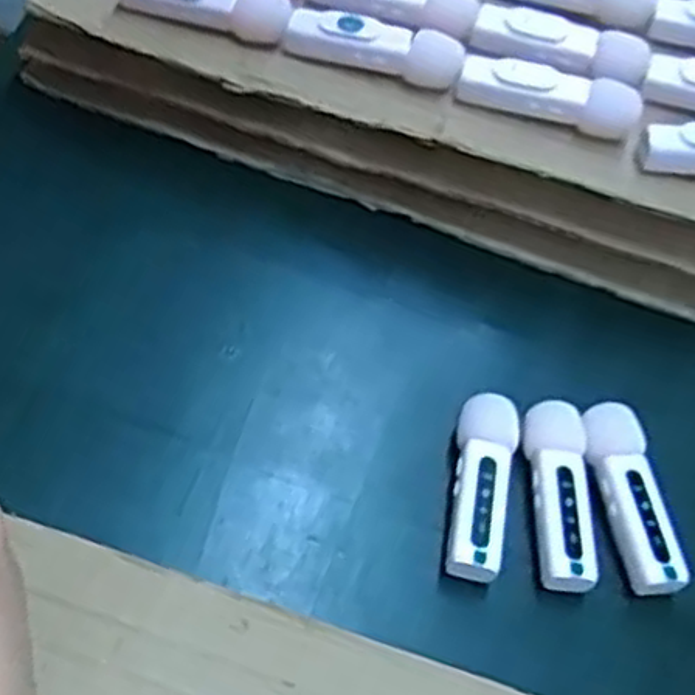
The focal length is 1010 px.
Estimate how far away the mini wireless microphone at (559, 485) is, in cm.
32.9
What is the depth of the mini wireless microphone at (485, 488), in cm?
33.1
